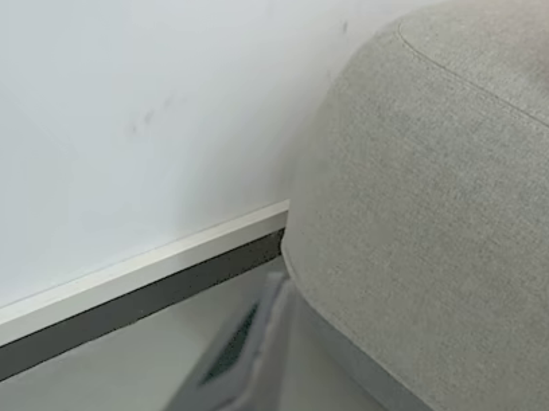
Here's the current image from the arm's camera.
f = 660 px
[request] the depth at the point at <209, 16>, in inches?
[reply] roughly 20.5 in
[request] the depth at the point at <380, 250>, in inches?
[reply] roughly 17.8 in
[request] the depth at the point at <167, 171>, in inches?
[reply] roughly 22.8 in
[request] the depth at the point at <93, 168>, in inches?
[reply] roughly 20.8 in
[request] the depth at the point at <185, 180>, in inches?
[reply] roughly 23.5 in
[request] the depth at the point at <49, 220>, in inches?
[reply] roughly 20.8 in
